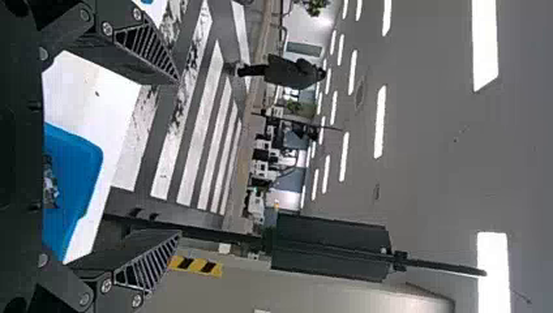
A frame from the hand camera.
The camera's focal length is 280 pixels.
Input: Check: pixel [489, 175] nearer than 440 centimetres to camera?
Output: Yes
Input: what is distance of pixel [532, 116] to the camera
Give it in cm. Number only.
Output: 185.9
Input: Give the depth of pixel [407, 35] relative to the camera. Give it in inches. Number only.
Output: 168.6
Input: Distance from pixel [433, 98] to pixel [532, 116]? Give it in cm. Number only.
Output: 142.6
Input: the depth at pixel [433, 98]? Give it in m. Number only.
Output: 3.227
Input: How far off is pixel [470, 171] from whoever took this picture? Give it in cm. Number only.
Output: 238.3
